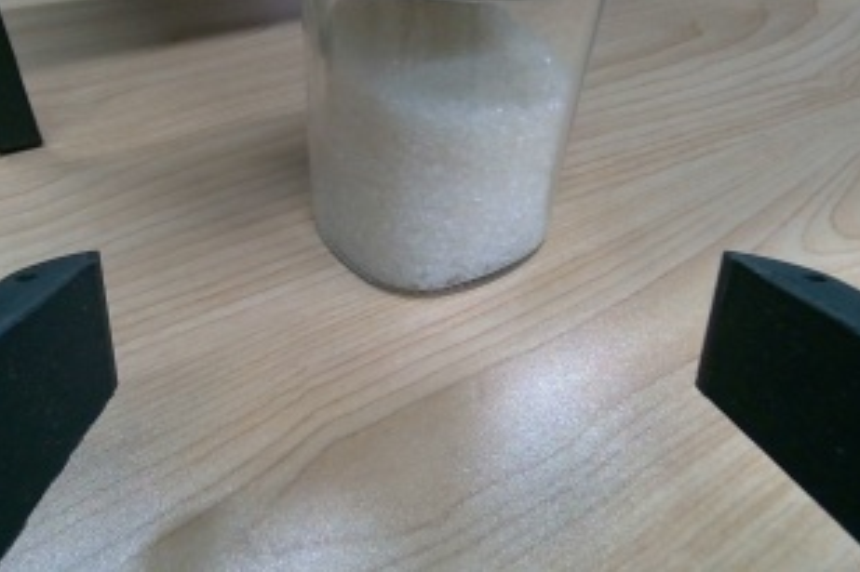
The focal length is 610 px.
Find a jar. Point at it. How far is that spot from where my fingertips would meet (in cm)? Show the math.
Where the fingertips would meet: pixel (395, 277), depth ~ 11.4 cm
Jar: pixel (436, 138), depth ~ 17.2 cm
Ahead = object depth - fingertip depth = 17.2 - 11.4 = 5.8 cm
Right of the fingertips ~ 1.7 cm
Down from the fingertips ~ -3.6 cm
Straight-line distance = sqrt(ahead**2 + right**2 + down**2) = sqrt(5.8**2 + 1.7**2 + (-3.6)**2) = 7.0 cm
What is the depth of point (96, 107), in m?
0.301
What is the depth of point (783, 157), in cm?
27.1
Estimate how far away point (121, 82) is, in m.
0.323
